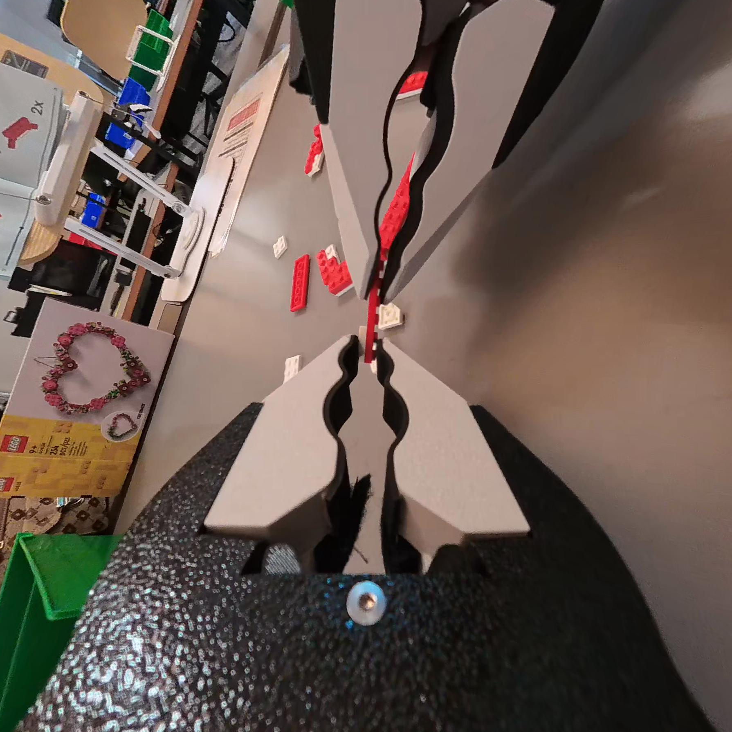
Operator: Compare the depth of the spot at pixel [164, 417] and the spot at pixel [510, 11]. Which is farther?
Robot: spot at pixel [164, 417]
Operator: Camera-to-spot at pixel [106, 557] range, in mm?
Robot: 301
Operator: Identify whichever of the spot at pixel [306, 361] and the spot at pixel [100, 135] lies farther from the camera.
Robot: spot at pixel [100, 135]
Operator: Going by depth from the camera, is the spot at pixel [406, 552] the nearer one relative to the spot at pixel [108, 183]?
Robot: yes
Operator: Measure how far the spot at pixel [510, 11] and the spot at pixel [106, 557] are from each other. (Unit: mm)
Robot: 449
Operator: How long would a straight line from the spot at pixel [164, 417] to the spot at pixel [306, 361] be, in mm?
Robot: 291
